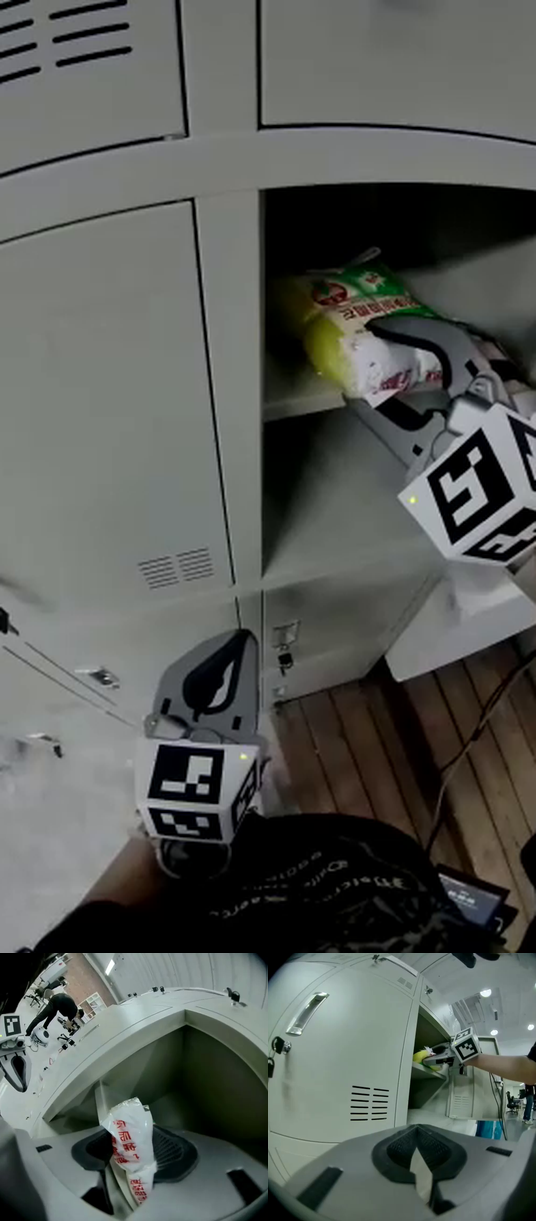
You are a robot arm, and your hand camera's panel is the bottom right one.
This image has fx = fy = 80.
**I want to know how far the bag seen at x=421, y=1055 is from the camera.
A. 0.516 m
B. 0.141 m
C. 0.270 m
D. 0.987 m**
C.

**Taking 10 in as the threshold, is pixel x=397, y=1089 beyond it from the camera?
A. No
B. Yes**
A.

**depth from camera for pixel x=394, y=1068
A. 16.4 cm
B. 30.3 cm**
A.

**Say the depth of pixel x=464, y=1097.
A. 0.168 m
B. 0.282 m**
B.

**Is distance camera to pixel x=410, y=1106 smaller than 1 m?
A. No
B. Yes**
B.

